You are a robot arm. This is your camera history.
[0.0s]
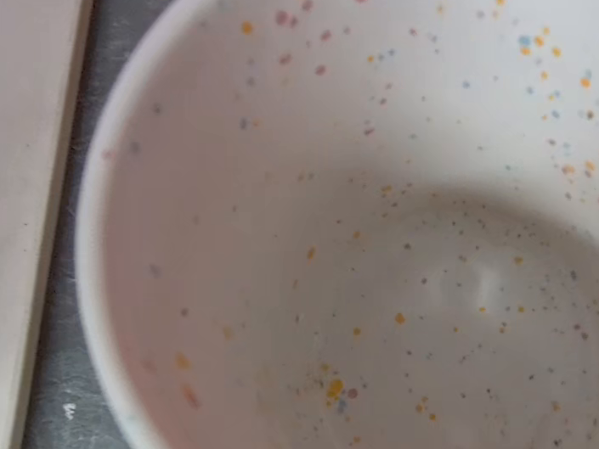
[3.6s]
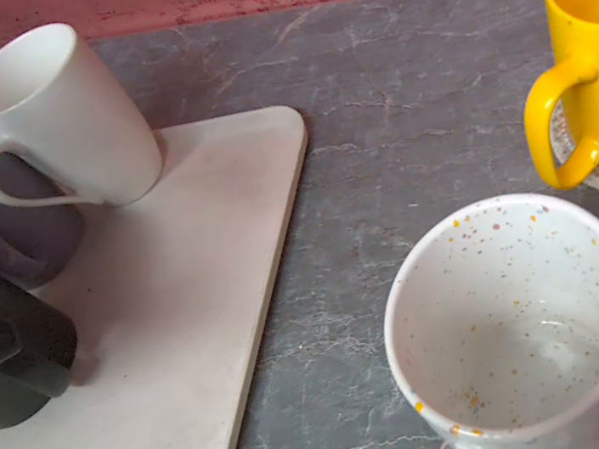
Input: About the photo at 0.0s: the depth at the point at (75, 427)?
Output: 24.1 centimeters
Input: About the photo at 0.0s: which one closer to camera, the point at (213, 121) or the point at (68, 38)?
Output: the point at (213, 121)
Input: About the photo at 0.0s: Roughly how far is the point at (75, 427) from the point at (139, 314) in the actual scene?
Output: 18.8 centimeters
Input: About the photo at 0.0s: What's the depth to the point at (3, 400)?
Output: 24.9 centimeters
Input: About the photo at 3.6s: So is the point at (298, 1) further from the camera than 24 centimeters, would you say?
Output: yes
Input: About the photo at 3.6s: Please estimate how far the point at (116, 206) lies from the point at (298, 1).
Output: 25.1 centimeters
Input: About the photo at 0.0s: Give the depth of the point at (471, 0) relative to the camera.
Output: 9.1 centimeters
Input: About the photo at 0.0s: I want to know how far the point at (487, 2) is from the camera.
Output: 9.0 centimeters
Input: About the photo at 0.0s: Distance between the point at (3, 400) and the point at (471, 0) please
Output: 22.9 centimeters
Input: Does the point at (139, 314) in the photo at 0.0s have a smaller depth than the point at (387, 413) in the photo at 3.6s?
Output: yes
